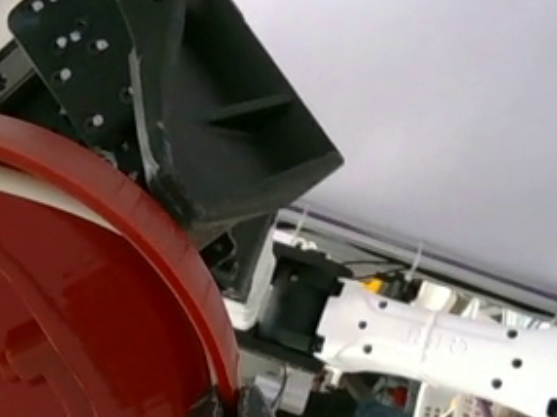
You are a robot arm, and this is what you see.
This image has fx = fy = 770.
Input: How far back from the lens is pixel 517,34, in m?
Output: 0.685 meters or so.
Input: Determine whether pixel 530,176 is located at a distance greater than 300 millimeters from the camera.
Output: yes
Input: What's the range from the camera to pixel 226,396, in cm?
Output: Roughly 13.1 centimeters from the viewpoint.
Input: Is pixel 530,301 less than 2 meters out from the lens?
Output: yes
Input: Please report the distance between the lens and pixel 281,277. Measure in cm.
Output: Depth: 61.4 centimeters.
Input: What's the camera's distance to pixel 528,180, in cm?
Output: Estimated at 78.4 centimeters.
